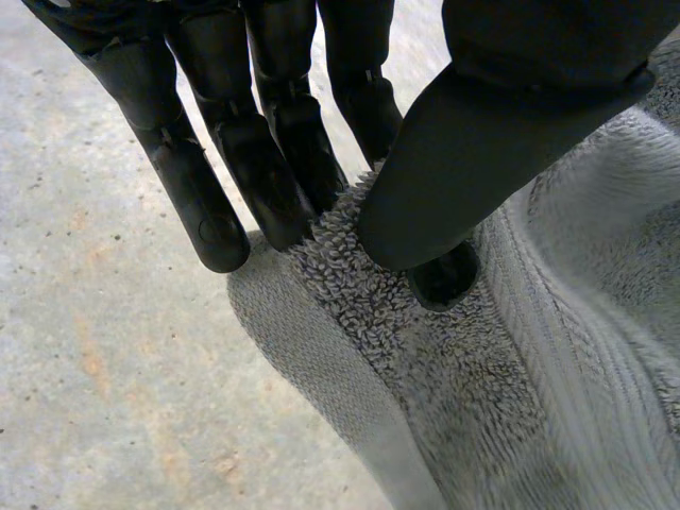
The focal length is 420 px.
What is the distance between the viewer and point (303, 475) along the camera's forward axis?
0.50m

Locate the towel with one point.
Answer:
[510, 404]

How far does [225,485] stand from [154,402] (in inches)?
5.09

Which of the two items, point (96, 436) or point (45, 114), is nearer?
point (96, 436)

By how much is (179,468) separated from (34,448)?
16.0 centimetres

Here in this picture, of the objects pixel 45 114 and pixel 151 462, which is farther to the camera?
pixel 45 114

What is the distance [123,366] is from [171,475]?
0.14 metres

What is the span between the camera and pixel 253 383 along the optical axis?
527mm

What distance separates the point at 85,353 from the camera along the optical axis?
1.654ft

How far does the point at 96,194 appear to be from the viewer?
1.857 ft

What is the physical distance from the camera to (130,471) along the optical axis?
1.546 ft

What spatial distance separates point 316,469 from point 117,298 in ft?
1.08

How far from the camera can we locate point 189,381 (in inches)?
20.22

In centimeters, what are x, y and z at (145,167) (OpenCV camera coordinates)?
(-27.8, -12.9, 58.8)

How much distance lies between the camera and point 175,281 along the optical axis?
1.808 feet

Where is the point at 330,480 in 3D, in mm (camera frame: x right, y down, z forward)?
(-12, 270, 503)

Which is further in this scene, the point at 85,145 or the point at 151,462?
the point at 85,145

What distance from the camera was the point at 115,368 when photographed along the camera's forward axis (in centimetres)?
50.4
